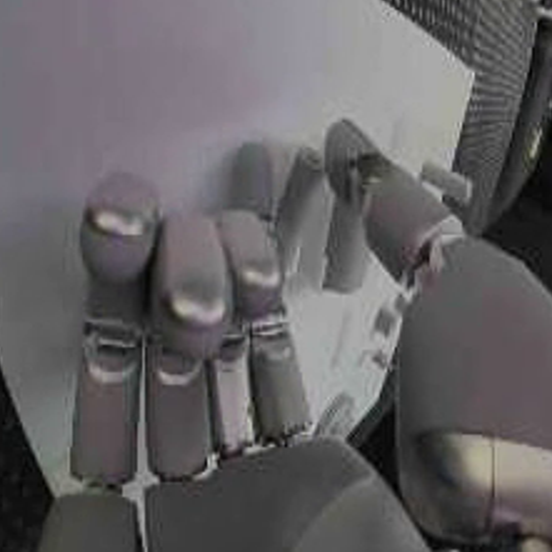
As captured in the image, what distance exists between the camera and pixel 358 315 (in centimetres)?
29.2

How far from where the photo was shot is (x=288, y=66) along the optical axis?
13.5cm

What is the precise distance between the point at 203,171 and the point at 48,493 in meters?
0.139

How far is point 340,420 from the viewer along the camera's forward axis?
0.337 metres

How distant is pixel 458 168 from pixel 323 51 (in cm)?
29.6

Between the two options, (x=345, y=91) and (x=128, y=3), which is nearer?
(x=128, y=3)

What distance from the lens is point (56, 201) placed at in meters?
0.093

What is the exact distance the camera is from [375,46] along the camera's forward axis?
17.0 cm

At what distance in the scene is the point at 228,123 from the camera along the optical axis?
0.417 feet

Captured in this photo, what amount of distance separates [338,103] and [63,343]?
15.5 cm

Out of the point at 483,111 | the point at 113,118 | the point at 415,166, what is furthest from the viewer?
the point at 483,111

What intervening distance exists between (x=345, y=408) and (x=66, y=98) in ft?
1.071

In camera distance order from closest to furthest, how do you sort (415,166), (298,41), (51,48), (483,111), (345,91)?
(51,48) < (298,41) < (345,91) < (415,166) < (483,111)

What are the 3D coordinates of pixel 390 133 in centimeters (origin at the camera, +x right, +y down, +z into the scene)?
(7.9, -7.9, 21.5)

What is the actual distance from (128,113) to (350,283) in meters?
0.131

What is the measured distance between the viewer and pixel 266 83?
0.432 feet

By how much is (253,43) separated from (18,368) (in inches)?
5.16

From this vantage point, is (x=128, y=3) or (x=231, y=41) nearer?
(x=128, y=3)

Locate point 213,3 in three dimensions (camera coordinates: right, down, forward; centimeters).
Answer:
(-2.3, -7.5, 10.2)

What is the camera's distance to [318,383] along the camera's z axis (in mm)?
287

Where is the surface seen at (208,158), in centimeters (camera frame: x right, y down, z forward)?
(-2.7, -3.6, 12.7)

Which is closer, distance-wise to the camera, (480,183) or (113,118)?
(113,118)

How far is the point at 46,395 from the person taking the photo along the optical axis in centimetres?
11.4
